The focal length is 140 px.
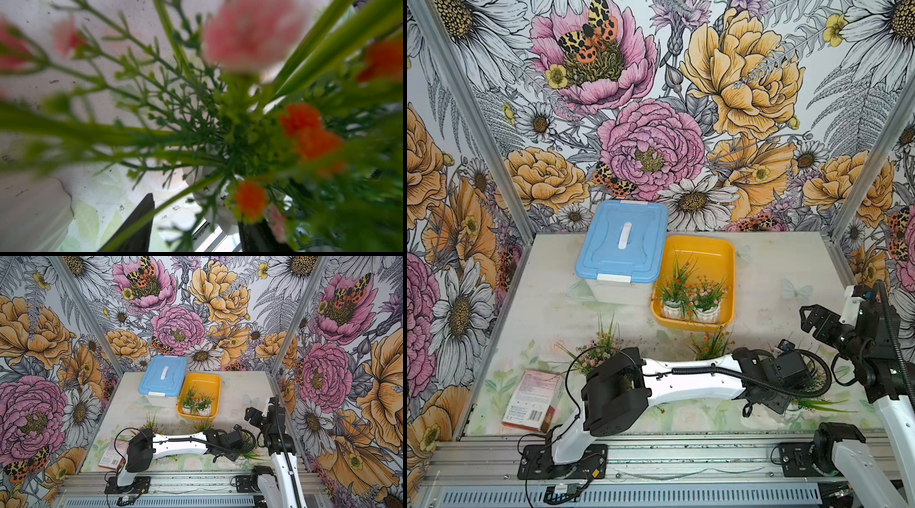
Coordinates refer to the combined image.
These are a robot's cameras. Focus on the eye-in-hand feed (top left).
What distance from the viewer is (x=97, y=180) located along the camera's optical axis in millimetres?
152

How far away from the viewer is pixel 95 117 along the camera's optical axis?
0.492ft

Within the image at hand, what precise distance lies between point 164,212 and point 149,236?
0.293 ft

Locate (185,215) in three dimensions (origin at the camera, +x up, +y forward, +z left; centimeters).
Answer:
(-10.8, 17.3, 1.5)

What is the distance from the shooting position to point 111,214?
155mm

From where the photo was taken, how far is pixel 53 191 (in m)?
0.135

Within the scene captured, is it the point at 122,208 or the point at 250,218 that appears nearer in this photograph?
the point at 250,218

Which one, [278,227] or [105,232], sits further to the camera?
[105,232]

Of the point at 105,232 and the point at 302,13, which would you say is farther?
the point at 302,13

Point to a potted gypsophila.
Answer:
(217, 134)

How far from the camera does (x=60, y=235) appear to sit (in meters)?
0.132

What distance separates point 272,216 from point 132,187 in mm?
144

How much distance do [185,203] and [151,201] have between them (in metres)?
0.098

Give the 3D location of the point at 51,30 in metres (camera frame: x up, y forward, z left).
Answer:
(0.085, 0.140, 0.144)

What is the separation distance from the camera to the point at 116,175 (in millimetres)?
155

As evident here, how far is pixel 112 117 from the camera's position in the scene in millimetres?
153

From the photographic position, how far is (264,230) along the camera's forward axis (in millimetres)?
66

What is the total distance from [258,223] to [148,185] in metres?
0.127
